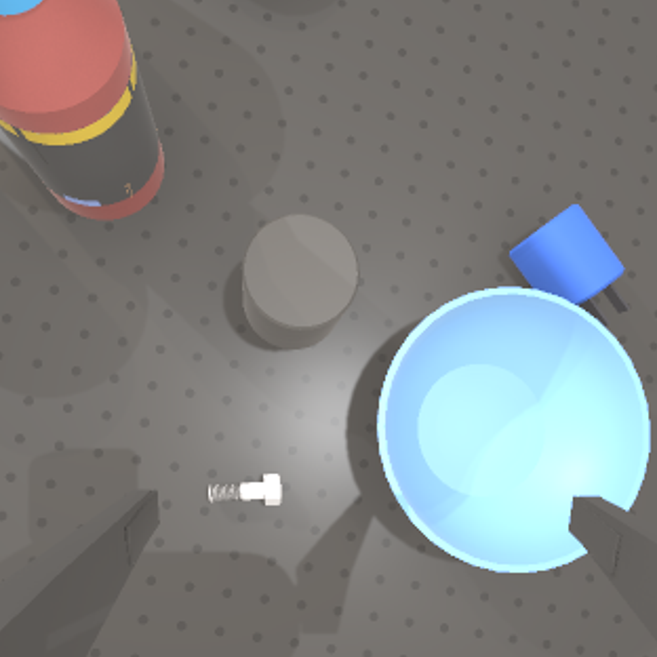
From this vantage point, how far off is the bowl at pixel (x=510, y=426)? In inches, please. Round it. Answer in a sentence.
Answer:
The bowl at pixel (x=510, y=426) appears at a camera distance of 10 in.
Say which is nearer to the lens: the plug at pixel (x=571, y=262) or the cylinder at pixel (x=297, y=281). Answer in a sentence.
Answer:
Between the plug at pixel (x=571, y=262) and the cylinder at pixel (x=297, y=281), the one more in the foreground is the cylinder.
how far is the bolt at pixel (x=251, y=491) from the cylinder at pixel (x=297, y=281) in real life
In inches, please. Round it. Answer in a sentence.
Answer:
The Euclidean distance from the cylinder at pixel (x=297, y=281) to the bolt at pixel (x=251, y=491) measures 4 in.
